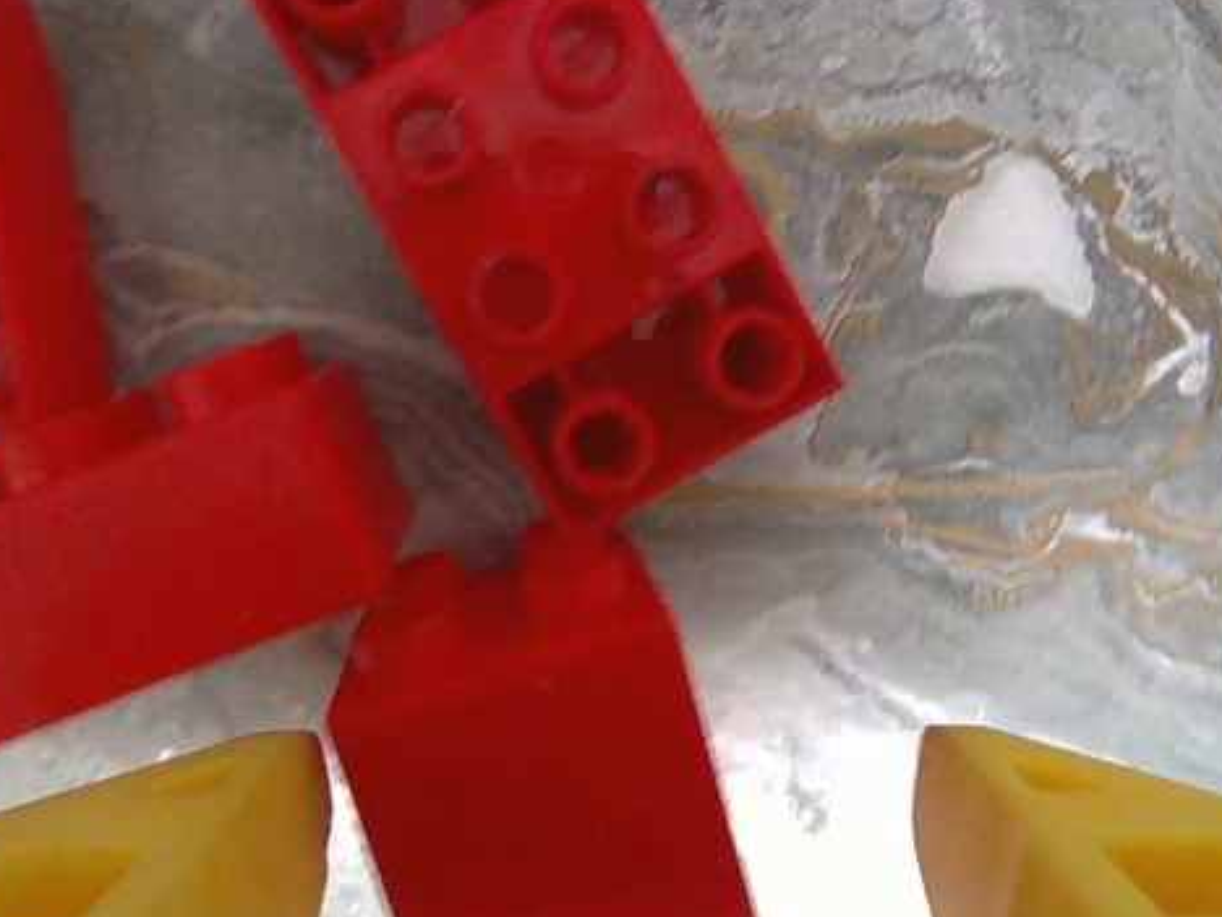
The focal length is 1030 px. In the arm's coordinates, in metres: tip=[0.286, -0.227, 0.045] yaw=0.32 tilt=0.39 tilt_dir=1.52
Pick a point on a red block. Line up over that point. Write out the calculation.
Red block: at (518, 735)
Where the gripper would land: (617, 789)
Error right in the picture ≈ -0.008 m
Error up in the picture ≈ 0.007 m
Picture right, in the arm's axes = (cos(yaw), sin(yaw)) = (cos(0.32), sin(0.32)) = (0.949, 0.315)
Picture up, in the arm's axes = (-sin(yaw), cos(yaw)) = (-0.315, 0.949)
Move = error right · picture right + error up · picture up = -0.008 · (0.949, 0.315) + 0.007 · (-0.315, 0.949) = (-0.010, 0.004) m
Target = tip + move = (0.286, -0.227) + (-0.010, 0.004) = (0.276, -0.223) m
Distance to move = √((-0.010)² + 0.004²) = 0.011 m
Lined up before moving (within 0.02 m)? 0.011 < 0.02, so yes
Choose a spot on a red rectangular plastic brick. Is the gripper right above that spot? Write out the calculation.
Red rectangular plastic brick: at (1, 591)
Where the gripper would land: (617, 789)
Error right in the picture ≈ -0.050 m
Error up in the picture ≈ 0.021 m
Picture right, in the arm's axes = (cos(yaw), sin(yaw)) = (cos(0.32), sin(0.32)) = (0.949, 0.315)
Picture up, in the arm's axes = (-sin(yaw), cos(yaw)) = (-0.315, 0.949)
Move = error right · picture right + error up · picture up = -0.050 · (0.949, 0.315) + 0.021 · (-0.315, 0.949) = (-0.054, 0.004) m
Target = tip + move = (0.286, -0.227) + (-0.054, 0.004) = (0.232, -0.223) m
Distance to move = √((-0.054)² + 0.004²) = 0.054 m
Lined up (within 0.02 m)? 0.054 ≥ 0.02, so no
